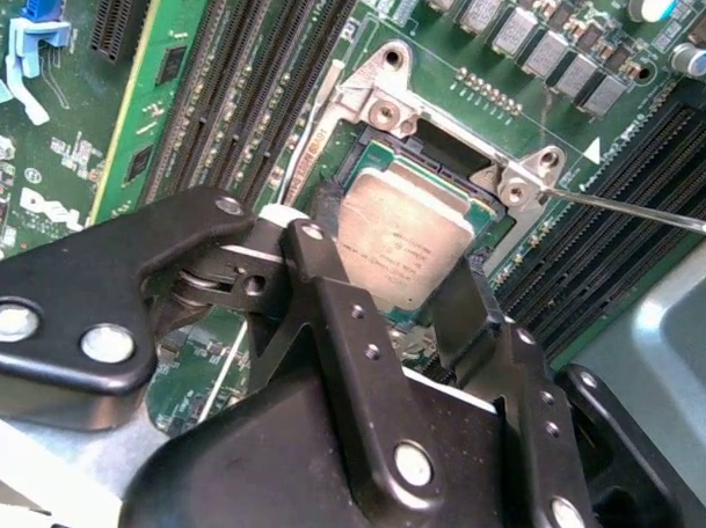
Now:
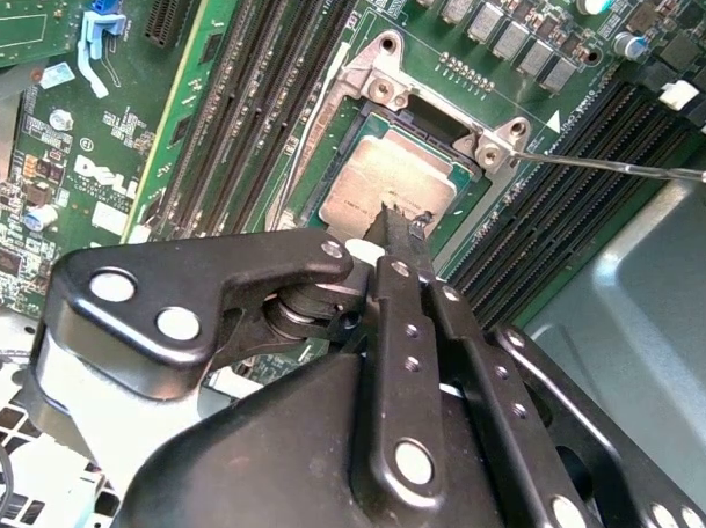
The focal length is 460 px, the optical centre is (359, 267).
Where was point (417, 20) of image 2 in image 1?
[429, 28]
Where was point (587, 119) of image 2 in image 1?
[635, 149]
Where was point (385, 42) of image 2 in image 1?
[389, 55]
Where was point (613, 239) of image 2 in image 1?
[657, 285]
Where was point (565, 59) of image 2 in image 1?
[611, 77]
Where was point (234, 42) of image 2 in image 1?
[205, 55]
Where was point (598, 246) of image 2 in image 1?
[639, 292]
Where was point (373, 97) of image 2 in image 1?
[375, 123]
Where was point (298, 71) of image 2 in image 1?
[283, 90]
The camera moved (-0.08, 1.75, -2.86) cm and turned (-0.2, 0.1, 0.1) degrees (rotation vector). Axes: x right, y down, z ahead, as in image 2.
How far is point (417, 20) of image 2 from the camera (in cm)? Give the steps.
Match in image 1: (429, 28)
Lens distortion: small
Corrected for the turn = (429, 28) rotated by (0.2, -0.1, -0.1) degrees = (428, 26)
Shift in x = 428 - 417 = 11 px
Pixels from centre = 428 - 359 = 69 px
Depth = (focal length * move right - pixels from centre * move ahead) / shift = (460 * (-0.08) - 69 * (-2.86)) / 11 = (-36.8 - (-197.34)) / 11 = 160.54 / 11 = 14.6 cm
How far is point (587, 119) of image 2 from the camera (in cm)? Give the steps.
Match in image 1: (635, 149)
Lens distortion: small
Corrected for the turn = (635, 149) rotated by (0.2, -0.1, -0.1) degrees = (634, 147)
Shift in x = 634 - 587 = 47 px
Pixels from centre = 634 - 359 = 275 px
Depth = (focal length * move right - pixels from centre * move ahead) / shift = (460 * (-0.08) - 275 * (-2.86)) / 47 = (-36.8 - (-786.5)) / 47 = 749.7 / 47 = 16.0 cm
